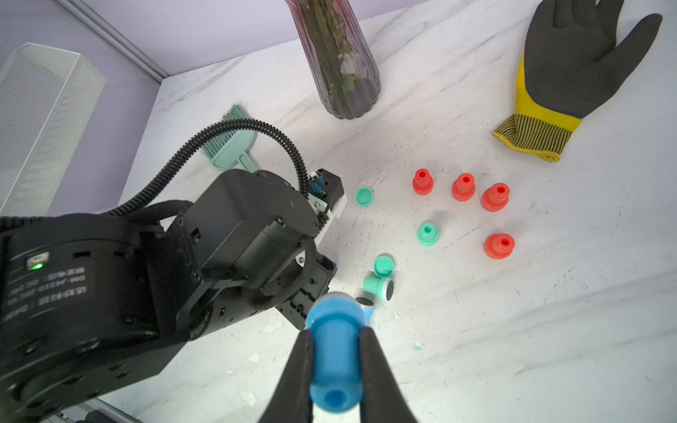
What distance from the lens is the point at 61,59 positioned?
1.472 ft

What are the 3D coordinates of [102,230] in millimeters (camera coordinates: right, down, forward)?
(-125, 12, 128)

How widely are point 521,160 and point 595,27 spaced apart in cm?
17.9

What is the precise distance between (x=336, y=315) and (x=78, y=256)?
129 millimetres

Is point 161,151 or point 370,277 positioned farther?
point 161,151

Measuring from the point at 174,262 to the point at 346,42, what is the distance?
0.30m

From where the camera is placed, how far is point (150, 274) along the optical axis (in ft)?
0.46

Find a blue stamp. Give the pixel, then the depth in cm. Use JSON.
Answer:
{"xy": [335, 365], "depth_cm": 7.6}

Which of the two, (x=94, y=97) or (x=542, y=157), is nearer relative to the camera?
(x=542, y=157)

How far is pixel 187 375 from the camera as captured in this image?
0.38m

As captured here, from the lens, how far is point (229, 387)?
0.35 meters

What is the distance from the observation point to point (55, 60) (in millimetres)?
452

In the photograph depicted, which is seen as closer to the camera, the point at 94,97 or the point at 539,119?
the point at 539,119

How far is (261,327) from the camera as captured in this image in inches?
14.08

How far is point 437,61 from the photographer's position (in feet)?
1.26

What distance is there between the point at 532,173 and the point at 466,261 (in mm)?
130

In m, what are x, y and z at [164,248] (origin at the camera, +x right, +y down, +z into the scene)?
(-0.109, 0.025, 0.152)

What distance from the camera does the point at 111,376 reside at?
112 mm
